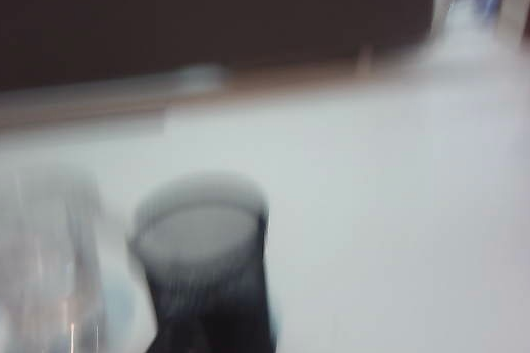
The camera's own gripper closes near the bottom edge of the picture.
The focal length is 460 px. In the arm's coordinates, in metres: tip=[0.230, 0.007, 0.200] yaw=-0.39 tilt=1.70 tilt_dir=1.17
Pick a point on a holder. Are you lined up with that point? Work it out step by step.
Holder: at (202, 266)
Going straight down, the gripper lands: below the picture
Error right in the picture: about -0.020 m
Error up in the picture: about 0.149 m
Picture right, in the arm's axes = (cos(yaw), sin(yaw)) = (cos(-0.39), sin(-0.39)) = (0.925, -0.380)
Picture up, in the arm's axes = (-sin(yaw), cos(yaw)) = (0.380, 0.925)
Move = error right * picture right + error up * picture up = -0.020 * (0.925, -0.380) + 0.149 * (0.380, 0.925) = (0.038, 0.145) m
Target = tip + move = (0.230, 0.007) + (0.038, 0.145) = (0.268, 0.152) m
Distance to move = sqrt(0.038^2 + 0.145^2) = 0.150 m
Lined up (within 0.02 m)? 0.150 >= 0.02, so no
